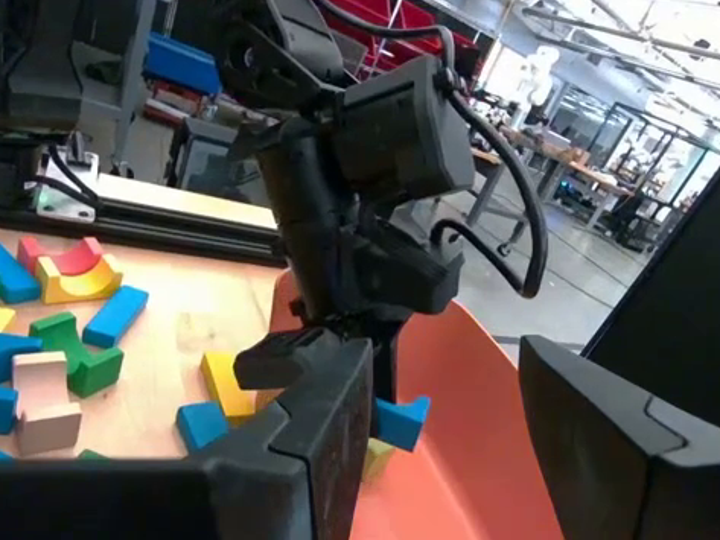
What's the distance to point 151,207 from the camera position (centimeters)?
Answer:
59.3 centimeters
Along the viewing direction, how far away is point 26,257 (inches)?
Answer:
17.1 inches
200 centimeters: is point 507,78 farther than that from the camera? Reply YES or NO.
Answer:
YES
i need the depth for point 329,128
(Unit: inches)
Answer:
10.8 inches
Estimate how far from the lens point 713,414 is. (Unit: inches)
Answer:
42.5 inches
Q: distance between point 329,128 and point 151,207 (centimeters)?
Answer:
39.0 centimeters
